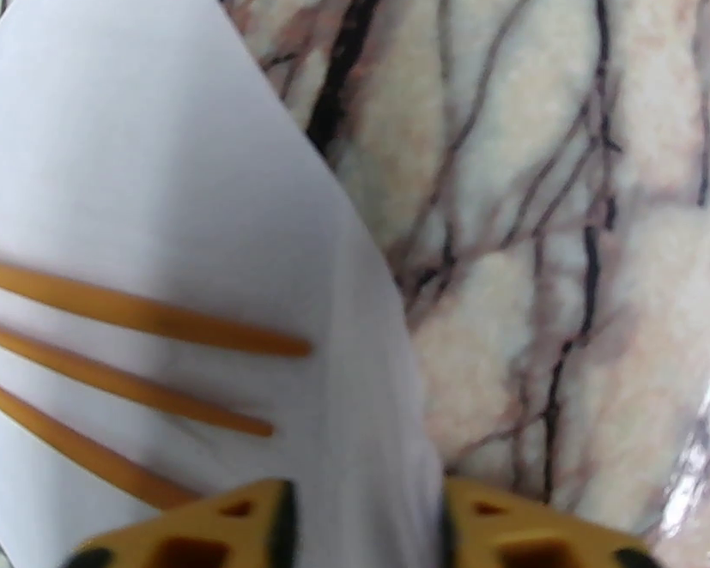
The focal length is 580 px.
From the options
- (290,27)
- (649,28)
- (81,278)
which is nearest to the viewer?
(649,28)

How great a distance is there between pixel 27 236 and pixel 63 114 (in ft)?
0.118

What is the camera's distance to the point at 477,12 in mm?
93

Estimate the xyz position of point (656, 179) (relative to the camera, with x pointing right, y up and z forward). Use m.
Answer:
(0.051, 0.016, 0.086)

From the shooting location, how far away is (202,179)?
0.383 ft

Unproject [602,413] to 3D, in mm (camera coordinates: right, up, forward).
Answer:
(44, -24, 94)

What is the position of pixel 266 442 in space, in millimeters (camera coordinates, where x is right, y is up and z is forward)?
(-19, -34, 118)

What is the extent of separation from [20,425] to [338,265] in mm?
119

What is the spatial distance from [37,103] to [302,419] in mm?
111

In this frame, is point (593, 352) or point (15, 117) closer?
point (593, 352)

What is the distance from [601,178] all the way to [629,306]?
2.3 centimetres

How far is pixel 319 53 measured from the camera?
0.343 feet

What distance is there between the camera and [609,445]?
9.4 centimetres

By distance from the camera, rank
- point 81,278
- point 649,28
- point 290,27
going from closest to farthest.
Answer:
point 649,28 < point 290,27 < point 81,278

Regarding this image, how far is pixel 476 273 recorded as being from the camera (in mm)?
99

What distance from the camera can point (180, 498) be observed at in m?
0.128

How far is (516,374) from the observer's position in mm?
99

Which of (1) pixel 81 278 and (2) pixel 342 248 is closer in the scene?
(2) pixel 342 248

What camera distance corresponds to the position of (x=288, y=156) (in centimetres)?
10.9

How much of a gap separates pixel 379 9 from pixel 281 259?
0.052m

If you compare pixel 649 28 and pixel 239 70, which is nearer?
pixel 649 28

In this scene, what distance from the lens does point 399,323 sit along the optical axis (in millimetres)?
106

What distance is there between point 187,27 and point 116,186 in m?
0.040
